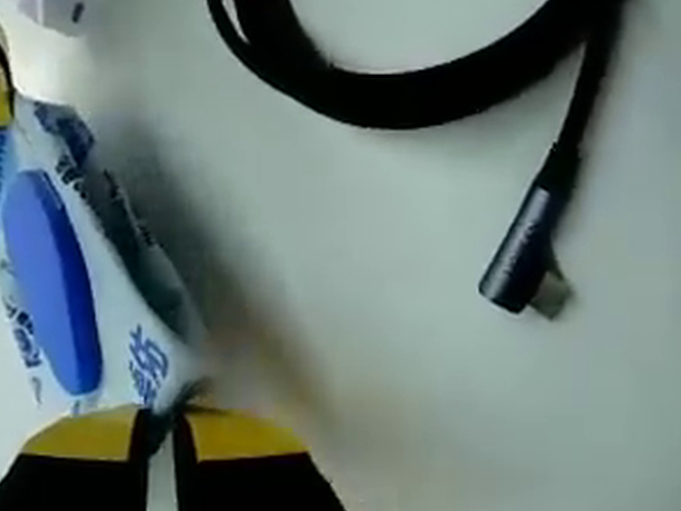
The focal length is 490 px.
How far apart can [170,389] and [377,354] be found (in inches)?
2.07

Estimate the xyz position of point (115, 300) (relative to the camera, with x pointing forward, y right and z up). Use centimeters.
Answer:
(13.4, -6.5, -1.5)

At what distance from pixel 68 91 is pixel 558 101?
0.753ft

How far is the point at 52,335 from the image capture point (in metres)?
0.166

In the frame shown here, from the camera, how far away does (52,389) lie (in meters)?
0.201

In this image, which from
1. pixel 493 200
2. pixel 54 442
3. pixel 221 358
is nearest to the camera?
pixel 54 442

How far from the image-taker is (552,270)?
10.0 cm

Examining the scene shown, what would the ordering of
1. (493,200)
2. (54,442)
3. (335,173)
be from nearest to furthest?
(54,442) → (493,200) → (335,173)

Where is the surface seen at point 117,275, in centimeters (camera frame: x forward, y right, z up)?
(12.9, -6.3, -0.7)

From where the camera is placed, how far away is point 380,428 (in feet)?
0.396

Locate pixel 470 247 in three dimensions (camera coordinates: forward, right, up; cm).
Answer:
(11.0, 3.0, 0.1)

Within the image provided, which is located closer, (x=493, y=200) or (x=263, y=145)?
(x=493, y=200)

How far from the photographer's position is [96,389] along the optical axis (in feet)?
0.530

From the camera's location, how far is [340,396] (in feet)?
0.417

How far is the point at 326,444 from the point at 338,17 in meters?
0.118

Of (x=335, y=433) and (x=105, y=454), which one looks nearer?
(x=105, y=454)

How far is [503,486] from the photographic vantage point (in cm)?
10.2

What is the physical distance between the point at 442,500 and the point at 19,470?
0.308 ft

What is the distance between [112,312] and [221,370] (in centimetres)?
3.9

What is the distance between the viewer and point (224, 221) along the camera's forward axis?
151 millimetres

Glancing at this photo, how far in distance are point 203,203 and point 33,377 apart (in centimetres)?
14.9

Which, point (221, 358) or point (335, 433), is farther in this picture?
point (221, 358)

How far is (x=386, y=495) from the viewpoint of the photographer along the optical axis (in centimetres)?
11.8
